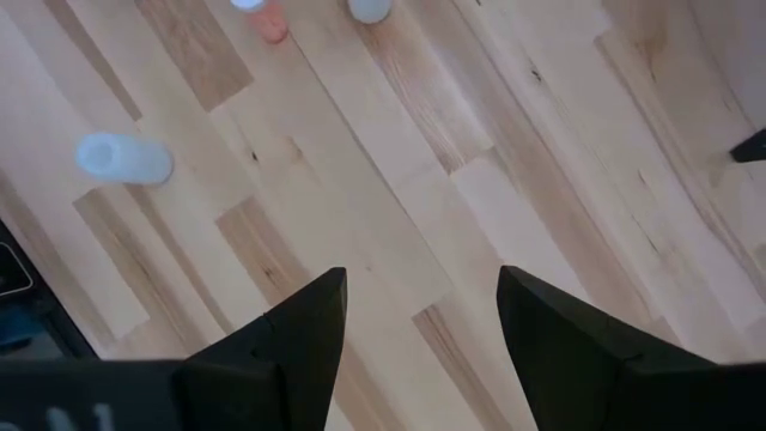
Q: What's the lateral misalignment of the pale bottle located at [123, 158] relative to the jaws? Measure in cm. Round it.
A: 18 cm to the left
